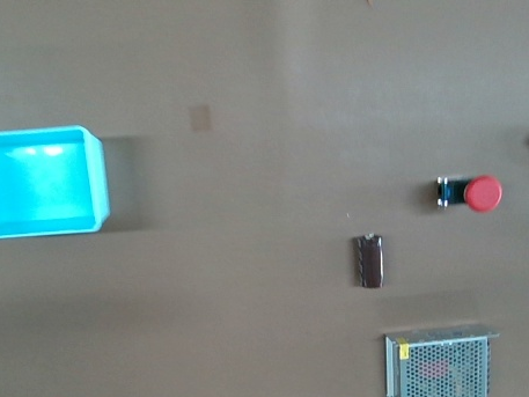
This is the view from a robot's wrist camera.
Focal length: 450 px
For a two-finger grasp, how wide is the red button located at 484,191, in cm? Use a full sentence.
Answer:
The real width of the red button located at 484,191 is roughly 3.8 cm.
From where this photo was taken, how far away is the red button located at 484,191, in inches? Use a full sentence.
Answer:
The estimated depth of the red button located at 484,191 from the camera is 18.8 in.
